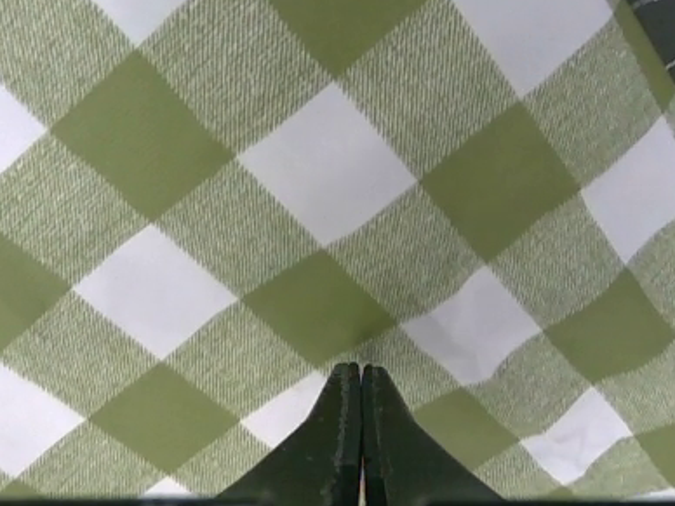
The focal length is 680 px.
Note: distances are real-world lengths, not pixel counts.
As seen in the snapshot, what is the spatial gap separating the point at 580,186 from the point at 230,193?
0.238ft

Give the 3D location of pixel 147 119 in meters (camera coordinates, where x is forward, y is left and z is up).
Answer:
(0.132, 0.036, 0.025)

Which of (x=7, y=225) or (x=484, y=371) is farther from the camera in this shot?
(x=484, y=371)

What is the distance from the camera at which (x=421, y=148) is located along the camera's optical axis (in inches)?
5.41

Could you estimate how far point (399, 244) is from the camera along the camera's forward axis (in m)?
0.147

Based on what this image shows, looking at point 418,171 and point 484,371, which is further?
point 484,371

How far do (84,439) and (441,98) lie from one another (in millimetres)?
111

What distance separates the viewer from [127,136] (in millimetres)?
133

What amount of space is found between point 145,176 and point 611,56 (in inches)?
3.71

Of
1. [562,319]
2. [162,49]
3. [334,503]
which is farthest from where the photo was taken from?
[562,319]

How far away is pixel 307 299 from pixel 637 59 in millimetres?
84

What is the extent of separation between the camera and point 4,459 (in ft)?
0.518

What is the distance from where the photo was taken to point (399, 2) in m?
0.125

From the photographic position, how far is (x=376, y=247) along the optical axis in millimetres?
147

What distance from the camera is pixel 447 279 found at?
151 mm

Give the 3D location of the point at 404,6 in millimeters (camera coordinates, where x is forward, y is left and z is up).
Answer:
(125, -12, 45)

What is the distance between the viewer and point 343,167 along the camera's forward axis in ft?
0.457

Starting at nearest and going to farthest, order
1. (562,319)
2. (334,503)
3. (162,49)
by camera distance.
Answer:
(334,503) < (162,49) < (562,319)

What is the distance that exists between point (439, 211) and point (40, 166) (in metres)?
0.079

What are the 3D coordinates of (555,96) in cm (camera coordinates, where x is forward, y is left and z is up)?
(13.3, -4.3, 3.1)

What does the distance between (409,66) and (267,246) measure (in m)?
0.047

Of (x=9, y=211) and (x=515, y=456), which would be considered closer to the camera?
(x=9, y=211)

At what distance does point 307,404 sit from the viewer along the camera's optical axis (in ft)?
0.536
